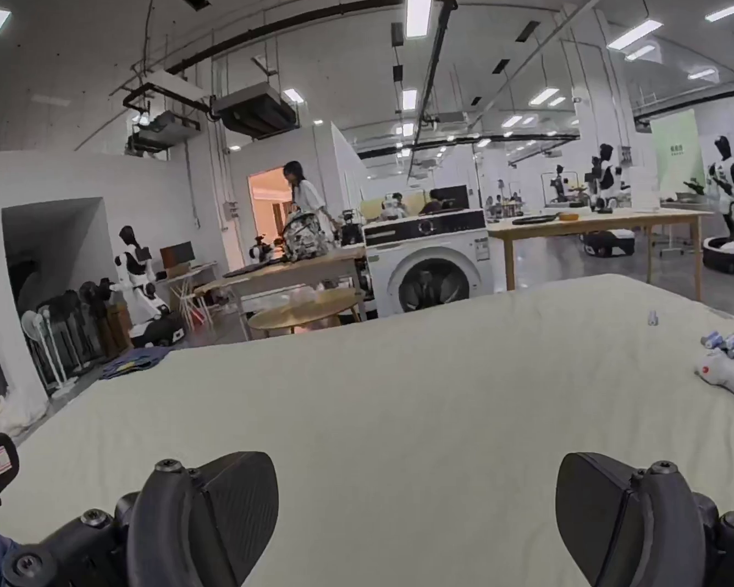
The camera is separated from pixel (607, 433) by 30 cm.
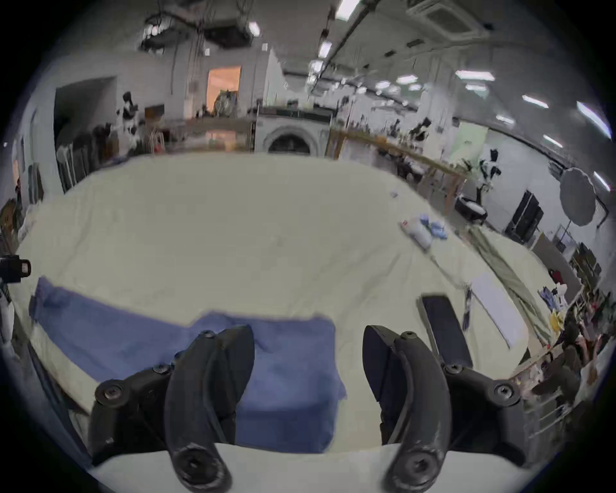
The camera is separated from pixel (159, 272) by 25 cm.
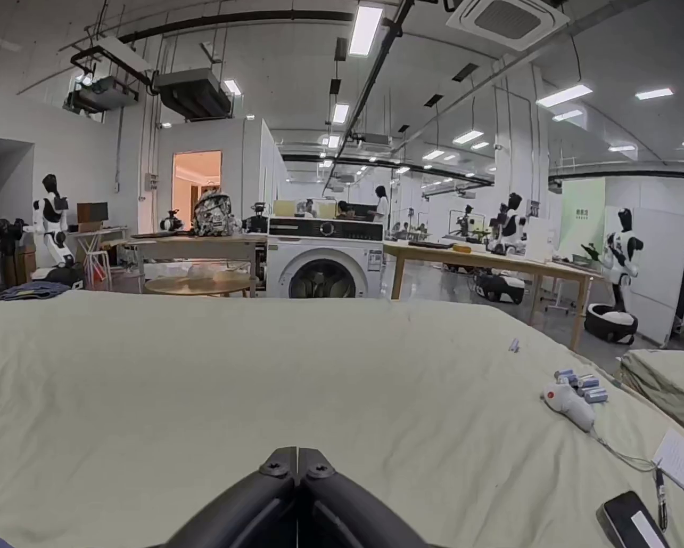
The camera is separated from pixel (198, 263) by 201 cm.
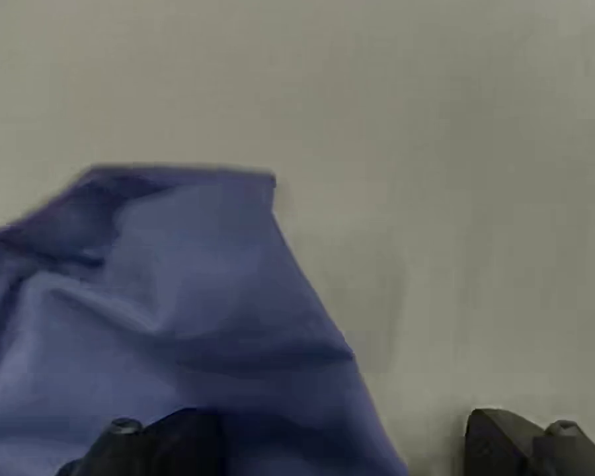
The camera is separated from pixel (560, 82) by 17 cm.
